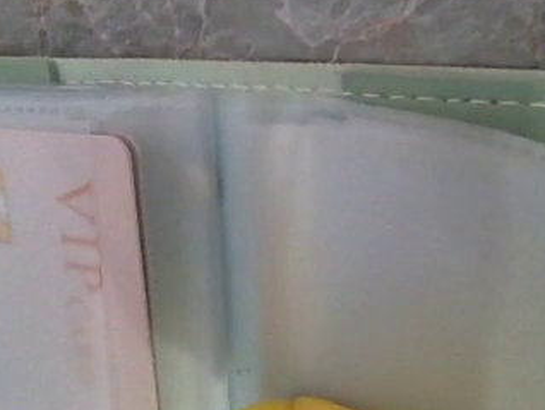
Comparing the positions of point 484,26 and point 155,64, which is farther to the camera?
point 155,64

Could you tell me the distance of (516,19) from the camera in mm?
70

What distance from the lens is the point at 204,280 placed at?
0.309ft

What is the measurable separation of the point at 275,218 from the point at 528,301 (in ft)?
0.106

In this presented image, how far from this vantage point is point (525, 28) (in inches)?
2.73

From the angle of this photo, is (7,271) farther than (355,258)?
Yes

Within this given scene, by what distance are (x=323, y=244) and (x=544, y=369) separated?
0.096 feet

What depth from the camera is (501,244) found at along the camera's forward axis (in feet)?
0.244

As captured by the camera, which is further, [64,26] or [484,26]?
[64,26]

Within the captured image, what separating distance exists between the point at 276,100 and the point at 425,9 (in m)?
0.021

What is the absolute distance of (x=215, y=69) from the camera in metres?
0.089

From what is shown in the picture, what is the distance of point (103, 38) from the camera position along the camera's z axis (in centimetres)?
9.6

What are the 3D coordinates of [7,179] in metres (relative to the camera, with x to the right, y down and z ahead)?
(-0.042, -0.004, 0.107)

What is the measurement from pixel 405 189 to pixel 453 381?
24 millimetres

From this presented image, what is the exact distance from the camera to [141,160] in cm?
9.4

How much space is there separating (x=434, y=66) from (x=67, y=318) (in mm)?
69

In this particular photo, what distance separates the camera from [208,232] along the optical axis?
9.2 cm

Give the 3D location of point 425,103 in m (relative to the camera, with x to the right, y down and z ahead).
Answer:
(0.018, -0.012, 0.076)

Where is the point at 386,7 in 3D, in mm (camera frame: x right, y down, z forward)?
(13, -23, 76)

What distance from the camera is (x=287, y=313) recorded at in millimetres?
89
